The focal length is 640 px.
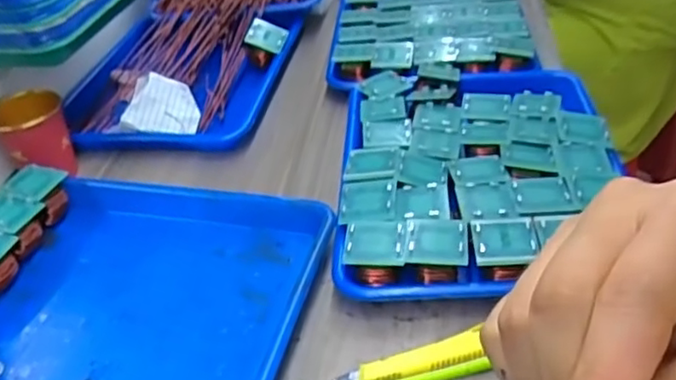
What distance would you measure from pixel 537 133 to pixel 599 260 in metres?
0.448

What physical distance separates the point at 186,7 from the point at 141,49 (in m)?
0.108

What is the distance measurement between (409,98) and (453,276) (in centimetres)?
25.2

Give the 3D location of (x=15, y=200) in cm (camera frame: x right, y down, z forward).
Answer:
(-29.6, 1.0, 59.1)

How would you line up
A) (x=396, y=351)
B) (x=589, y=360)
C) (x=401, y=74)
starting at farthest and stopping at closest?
(x=401, y=74), (x=396, y=351), (x=589, y=360)

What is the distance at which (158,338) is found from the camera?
1.660 ft

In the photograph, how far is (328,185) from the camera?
2.452 ft

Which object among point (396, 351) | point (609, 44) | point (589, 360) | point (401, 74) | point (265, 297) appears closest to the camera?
point (589, 360)

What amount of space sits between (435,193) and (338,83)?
0.283 metres

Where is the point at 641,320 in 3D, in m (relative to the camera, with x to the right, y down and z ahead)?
(0.066, 0.029, 0.140)

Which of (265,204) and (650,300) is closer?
(650,300)

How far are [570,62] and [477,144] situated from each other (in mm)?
668

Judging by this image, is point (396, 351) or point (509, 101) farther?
point (509, 101)

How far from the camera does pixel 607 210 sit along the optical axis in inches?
6.97

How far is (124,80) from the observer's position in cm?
87.5

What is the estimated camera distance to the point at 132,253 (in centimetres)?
59.2

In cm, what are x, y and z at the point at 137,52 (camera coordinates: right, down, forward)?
(-27.5, -18.9, 88.5)

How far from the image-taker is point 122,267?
581mm

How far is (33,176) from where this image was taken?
62.0cm

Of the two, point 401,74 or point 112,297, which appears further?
point 401,74

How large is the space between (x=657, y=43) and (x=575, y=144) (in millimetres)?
732

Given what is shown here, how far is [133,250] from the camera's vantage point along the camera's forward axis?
0.595 m

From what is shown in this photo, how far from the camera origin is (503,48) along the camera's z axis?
2.450ft
